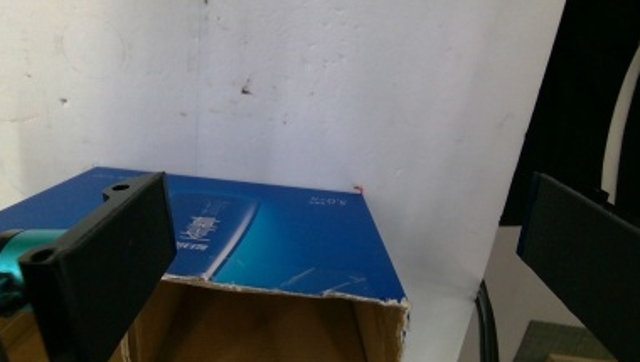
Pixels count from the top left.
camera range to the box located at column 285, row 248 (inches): 8.8
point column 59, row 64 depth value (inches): 11.6
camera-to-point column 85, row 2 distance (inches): 11.1
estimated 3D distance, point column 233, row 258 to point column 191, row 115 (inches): 6.3
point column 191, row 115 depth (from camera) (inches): 12.3
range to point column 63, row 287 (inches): 2.2
